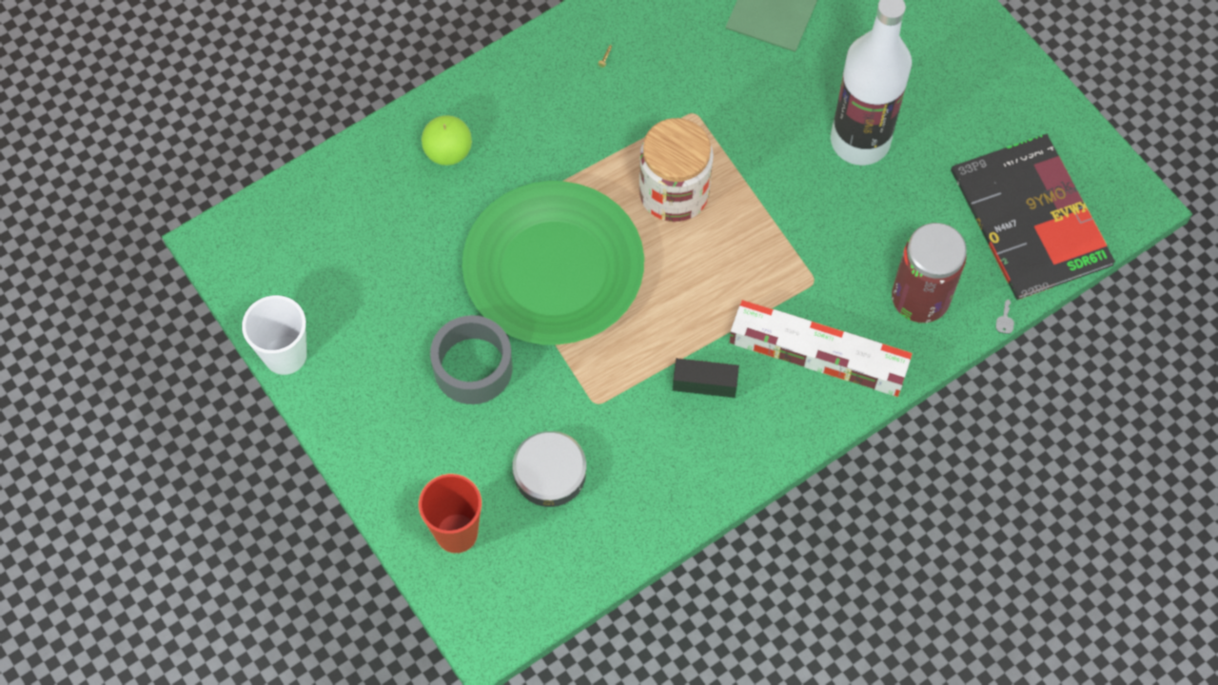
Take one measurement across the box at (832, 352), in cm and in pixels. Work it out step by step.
Physical size ≈ 20.9 cm
Opposite edges: (735, 321), (904, 375)
Apparent size = √((904 - 735)² + (375 - 321)²) = 177 px
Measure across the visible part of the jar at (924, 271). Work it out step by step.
Physical size ≈ 7.0 cm
Opposite edges: (900, 262), (957, 283)
Apparent size = √((957 - 900)² + (283 - 262)²) = 61 px
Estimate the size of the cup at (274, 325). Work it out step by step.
Physical size ≈ 8.8 cm
Opposite edges: (274, 296), (274, 371)
Apparent size = 371 - 296 = 75 px
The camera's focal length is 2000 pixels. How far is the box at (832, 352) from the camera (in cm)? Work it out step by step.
Depth = focal length · physical size / apparent size = 2000 · 20.9 / 177 = 236.2 cm
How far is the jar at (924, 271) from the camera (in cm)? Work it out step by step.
Depth = focal length · physical size / apparent size = 2000 · 7.0 / 61 = 229.5 cm
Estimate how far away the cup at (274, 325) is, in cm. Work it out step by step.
Depth = focal length · physical size / apparent size = 2000 · 8.8 / 75 = 234.7 cm
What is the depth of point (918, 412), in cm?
330.3
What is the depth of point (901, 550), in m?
3.208
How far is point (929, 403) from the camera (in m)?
3.309
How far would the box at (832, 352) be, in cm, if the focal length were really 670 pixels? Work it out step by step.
Depth = focal length · physical size / apparent size = 670 · 20.9 / 177 = 79.1 cm
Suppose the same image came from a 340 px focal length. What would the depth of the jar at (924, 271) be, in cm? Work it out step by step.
Depth = focal length · physical size / apparent size = 340 · 7.0 / 61 = 39.0 cm
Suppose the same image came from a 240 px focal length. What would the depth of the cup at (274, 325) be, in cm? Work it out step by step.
Depth = focal length · physical size / apparent size = 240 · 8.8 / 75 = 28.2 cm
